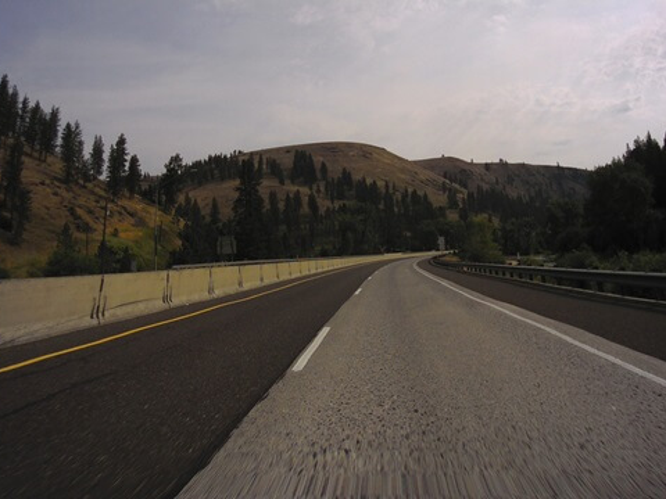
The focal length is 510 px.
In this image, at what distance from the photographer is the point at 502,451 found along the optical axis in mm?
3533

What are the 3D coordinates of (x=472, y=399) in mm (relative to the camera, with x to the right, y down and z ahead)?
(1367, 1477, 4949)

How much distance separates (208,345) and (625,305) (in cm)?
1143

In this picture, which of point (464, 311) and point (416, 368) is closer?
point (416, 368)

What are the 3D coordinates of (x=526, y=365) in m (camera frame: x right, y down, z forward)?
(2.49, 1.49, 6.50)

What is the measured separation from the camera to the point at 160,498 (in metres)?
2.95

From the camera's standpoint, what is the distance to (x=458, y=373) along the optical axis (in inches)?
244

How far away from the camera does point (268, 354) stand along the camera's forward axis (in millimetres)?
7662

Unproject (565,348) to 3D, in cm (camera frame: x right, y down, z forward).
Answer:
(348, 149, 756)

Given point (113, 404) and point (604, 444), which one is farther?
point (113, 404)

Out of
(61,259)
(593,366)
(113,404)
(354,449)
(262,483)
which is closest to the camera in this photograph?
(262,483)

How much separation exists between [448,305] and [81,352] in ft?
32.9

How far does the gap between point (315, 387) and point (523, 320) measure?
6.83 metres

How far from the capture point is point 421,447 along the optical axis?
367 centimetres

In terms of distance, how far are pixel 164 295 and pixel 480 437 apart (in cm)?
1337

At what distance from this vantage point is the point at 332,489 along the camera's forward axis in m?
2.99

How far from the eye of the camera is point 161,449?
3.75 m

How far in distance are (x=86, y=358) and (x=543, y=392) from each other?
619cm

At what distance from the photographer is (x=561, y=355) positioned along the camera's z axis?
23.1 feet

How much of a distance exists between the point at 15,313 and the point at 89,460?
676 cm

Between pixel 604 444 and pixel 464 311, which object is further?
pixel 464 311

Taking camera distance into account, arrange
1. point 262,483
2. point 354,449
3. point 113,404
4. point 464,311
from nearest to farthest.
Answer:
point 262,483 < point 354,449 < point 113,404 < point 464,311

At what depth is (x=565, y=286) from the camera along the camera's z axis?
67.8 ft
